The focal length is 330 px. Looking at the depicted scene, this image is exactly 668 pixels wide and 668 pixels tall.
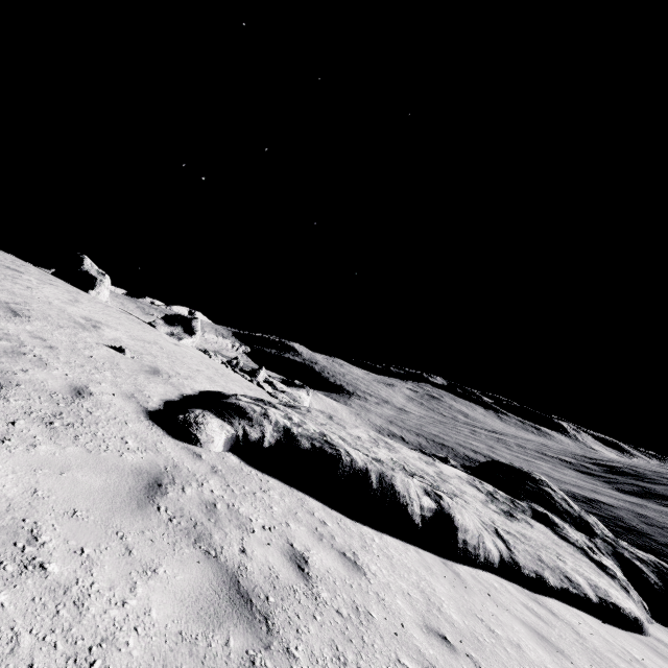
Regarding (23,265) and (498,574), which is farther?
(23,265)

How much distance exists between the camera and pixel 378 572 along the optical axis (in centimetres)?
488

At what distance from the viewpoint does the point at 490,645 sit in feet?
15.0

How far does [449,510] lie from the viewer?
7707mm

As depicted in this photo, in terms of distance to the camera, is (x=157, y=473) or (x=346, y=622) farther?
(x=157, y=473)

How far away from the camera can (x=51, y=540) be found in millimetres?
2568

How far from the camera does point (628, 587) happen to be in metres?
12.2

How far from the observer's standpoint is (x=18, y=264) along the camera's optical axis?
14992 mm

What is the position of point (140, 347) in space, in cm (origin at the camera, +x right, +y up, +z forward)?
(-648, -44, 1117)

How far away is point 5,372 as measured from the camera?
4602mm

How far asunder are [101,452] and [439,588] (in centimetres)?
548

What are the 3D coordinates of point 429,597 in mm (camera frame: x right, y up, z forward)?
(1423, -3927, 4977)

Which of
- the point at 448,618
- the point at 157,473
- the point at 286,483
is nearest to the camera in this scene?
the point at 157,473

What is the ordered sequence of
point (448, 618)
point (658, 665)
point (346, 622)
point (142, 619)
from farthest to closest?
point (658, 665) → point (448, 618) → point (346, 622) → point (142, 619)

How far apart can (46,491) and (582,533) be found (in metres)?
20.3

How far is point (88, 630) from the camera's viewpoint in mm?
2113

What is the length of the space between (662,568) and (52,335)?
24.4 meters

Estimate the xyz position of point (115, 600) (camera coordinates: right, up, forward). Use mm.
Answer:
(-1564, -1907, 2389)

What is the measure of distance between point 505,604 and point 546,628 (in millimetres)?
820

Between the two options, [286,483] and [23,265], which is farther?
[23,265]

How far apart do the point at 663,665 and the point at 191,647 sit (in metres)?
11.4

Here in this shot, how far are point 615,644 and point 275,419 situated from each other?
906 cm

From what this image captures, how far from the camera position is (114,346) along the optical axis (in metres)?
9.10
